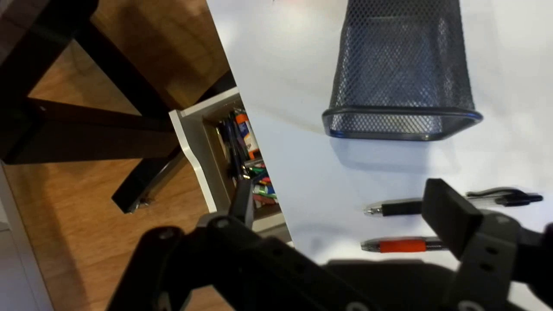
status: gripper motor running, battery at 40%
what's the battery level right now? 40%
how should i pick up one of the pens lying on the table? grip it gently across the middle of its barrel and lift straight up.
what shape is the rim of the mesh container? rectangular with rounded corners
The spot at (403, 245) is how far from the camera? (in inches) 11.1 inches.
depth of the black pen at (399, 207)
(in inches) 11.0 inches.
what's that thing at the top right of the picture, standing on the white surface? a dark mesh pen holder
